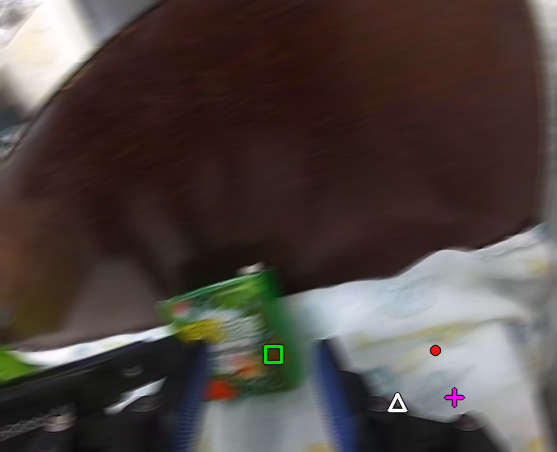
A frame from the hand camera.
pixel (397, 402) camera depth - 72 mm
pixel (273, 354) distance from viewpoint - 140 mm
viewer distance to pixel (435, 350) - 123 mm
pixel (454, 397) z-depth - 102 mm
